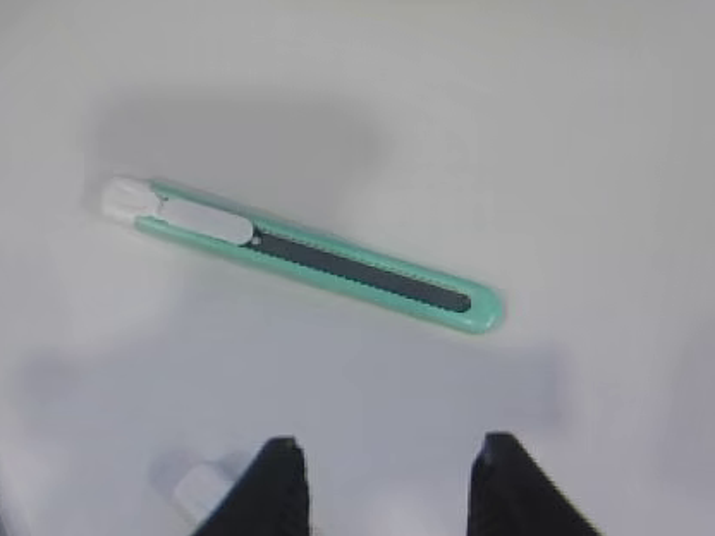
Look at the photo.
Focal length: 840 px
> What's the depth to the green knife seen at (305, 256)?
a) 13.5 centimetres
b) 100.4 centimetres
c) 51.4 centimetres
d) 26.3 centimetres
d
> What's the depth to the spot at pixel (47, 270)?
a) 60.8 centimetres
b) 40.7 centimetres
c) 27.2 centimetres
c
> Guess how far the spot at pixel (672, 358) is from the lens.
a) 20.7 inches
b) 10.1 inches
b
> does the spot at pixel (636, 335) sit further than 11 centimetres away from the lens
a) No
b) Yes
b
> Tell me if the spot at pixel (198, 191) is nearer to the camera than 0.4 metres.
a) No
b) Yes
b
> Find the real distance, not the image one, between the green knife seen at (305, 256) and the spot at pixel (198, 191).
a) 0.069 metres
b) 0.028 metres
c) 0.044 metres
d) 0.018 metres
c
